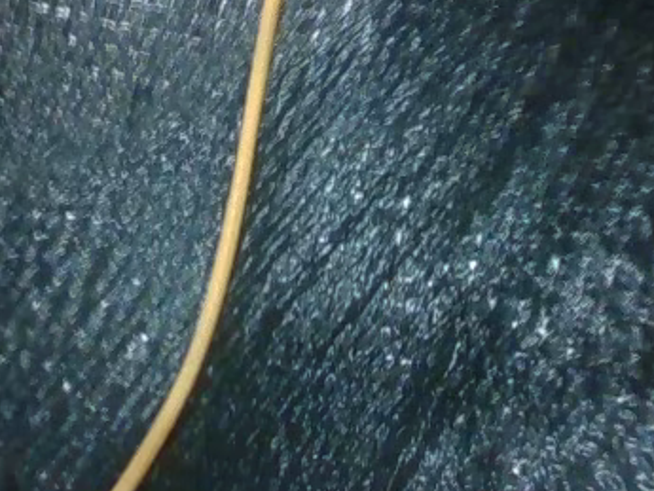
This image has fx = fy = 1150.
Depth reading at the spot at pixel (270,211)? No need to be exact. The spot at pixel (270,211) is at a depth of 16 inches.
How far does the camera sit from the spot at pixel (247,488)? No need to be exact. Judging by eye, the spot at pixel (247,488) is 15 inches from the camera.
How long would a straight line from the spot at pixel (247,488) to the spot at pixel (308,175) be? No need to be exact. The Euclidean distance from the spot at pixel (247,488) to the spot at pixel (308,175) measures 4 inches.
So how far away from us is the spot at pixel (209,353) in this picture? No need to be exact. Judging by eye, the spot at pixel (209,353) is 15 inches from the camera.
How far is the spot at pixel (308,175) from where the picture was taken? No need to be exact. The picture puts the spot at pixel (308,175) at a depth of 16 inches.
Would you say the spot at pixel (359,97) lies more than 20 inches from where the camera is? no
What is the Euclidean distance between the spot at pixel (209,353) and the spot at pixel (201,23)? No need to be exact. In the real scene, the spot at pixel (209,353) and the spot at pixel (201,23) are separated by 5 inches, point to point.
Kindly provide the distance between the spot at pixel (359,97) and the spot at pixel (270,211). No need to be exact. The distance of the spot at pixel (359,97) from the spot at pixel (270,211) is about 2 inches.
